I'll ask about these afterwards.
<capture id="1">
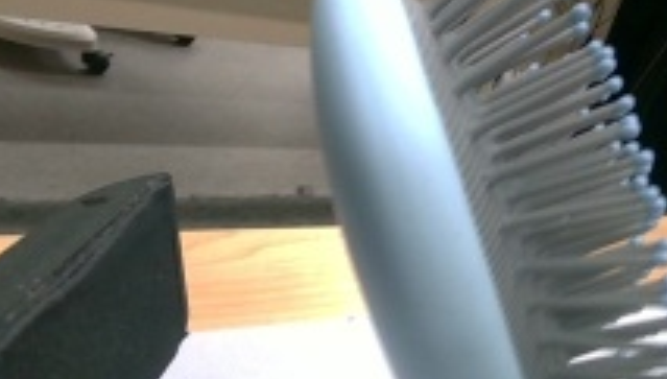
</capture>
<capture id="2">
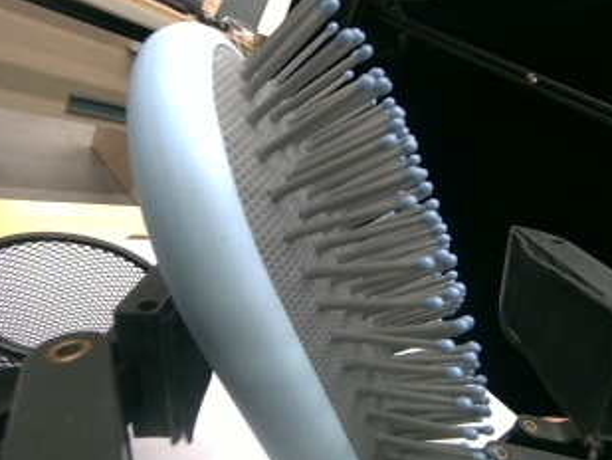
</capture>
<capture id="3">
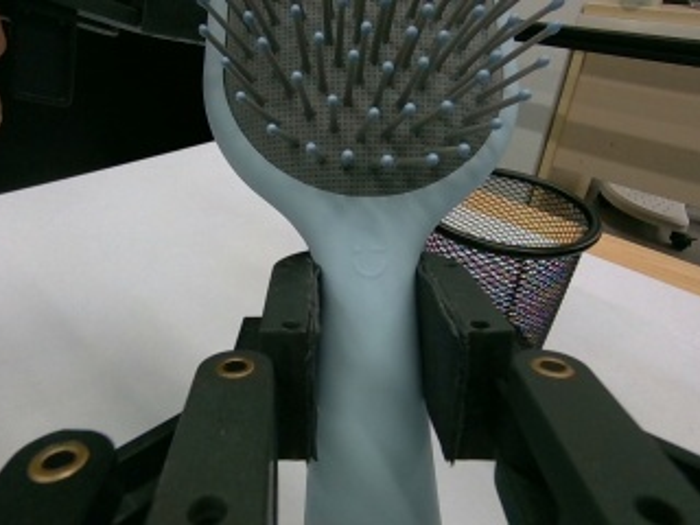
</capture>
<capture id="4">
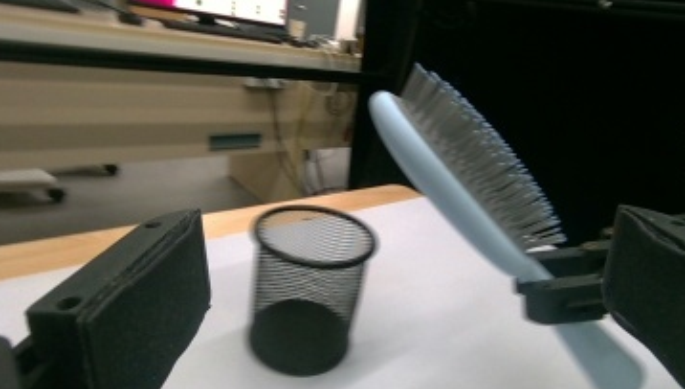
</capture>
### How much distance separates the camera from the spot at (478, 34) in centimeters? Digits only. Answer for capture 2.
119

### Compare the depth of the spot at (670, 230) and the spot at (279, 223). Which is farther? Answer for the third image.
spot at (670, 230)

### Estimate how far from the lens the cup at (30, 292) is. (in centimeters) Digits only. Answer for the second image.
21

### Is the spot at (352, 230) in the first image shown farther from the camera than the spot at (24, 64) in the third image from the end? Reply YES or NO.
NO

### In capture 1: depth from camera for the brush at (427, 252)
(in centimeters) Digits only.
7

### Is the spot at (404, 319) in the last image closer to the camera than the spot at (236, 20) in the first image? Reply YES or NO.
YES

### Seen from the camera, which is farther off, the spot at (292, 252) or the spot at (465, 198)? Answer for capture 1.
spot at (292, 252)

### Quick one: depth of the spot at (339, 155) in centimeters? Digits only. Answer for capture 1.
8

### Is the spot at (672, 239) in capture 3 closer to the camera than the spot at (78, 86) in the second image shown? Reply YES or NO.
NO

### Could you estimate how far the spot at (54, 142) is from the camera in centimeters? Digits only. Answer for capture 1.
150

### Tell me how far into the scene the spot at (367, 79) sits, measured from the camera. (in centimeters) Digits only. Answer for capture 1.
7

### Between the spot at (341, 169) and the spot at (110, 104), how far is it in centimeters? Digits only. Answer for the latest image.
101

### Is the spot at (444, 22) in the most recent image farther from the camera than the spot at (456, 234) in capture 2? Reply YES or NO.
YES

